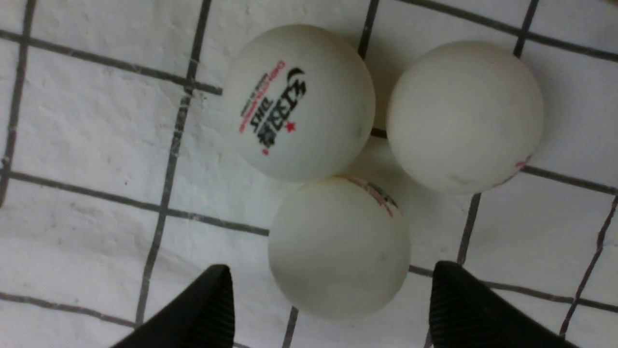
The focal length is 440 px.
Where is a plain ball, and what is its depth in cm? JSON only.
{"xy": [466, 116], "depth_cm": 10.2}
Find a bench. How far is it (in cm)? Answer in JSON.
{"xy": [96, 145], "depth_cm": 13.3}
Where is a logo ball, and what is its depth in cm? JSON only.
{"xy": [300, 102], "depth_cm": 9.6}
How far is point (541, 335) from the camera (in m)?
0.079
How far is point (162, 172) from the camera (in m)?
0.135
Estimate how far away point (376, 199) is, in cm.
11.3
